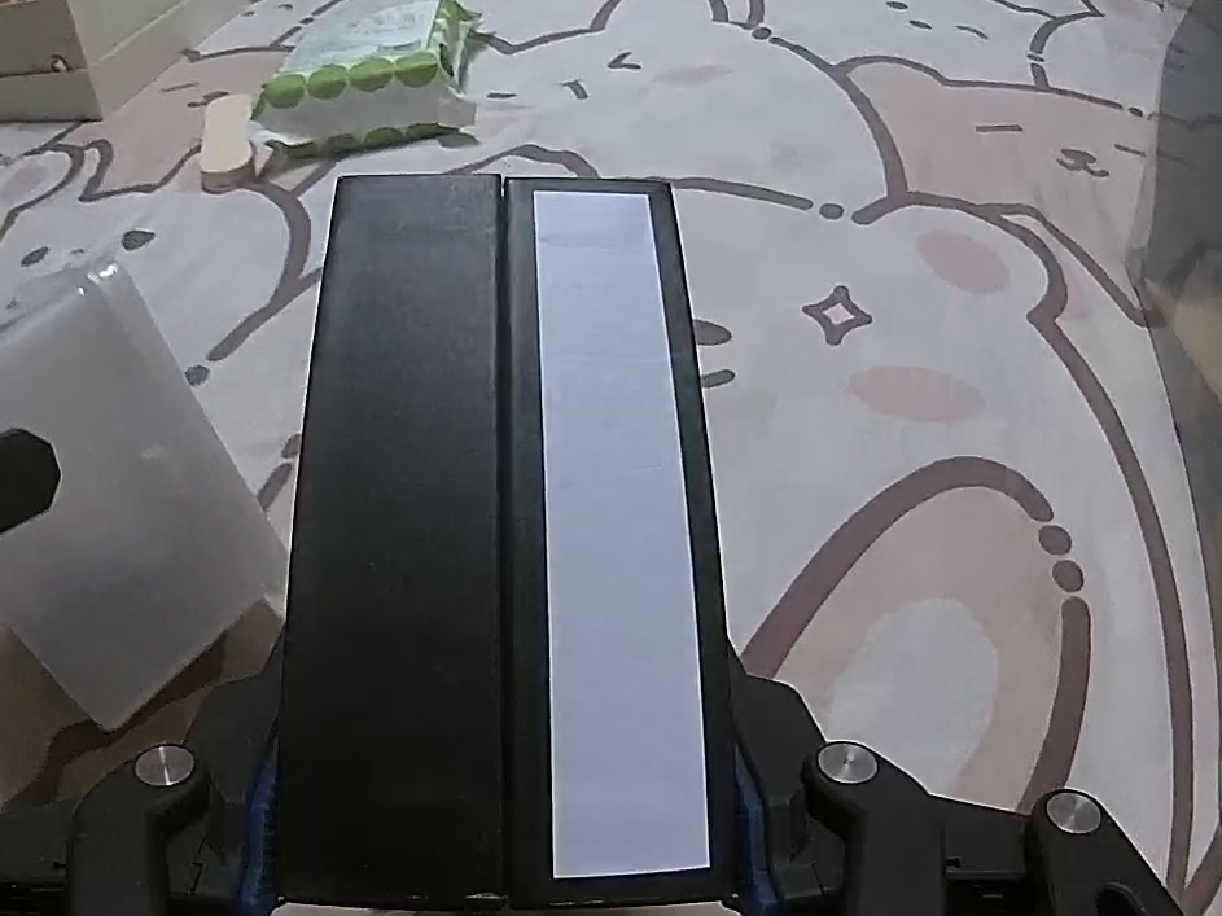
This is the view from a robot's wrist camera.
Edge to edge, the white strip seen at (623, 618) spans 2 centimeters.
Between the white strip seen at (623, 618) and the green wipes pack, the lens is nearest to the white strip.
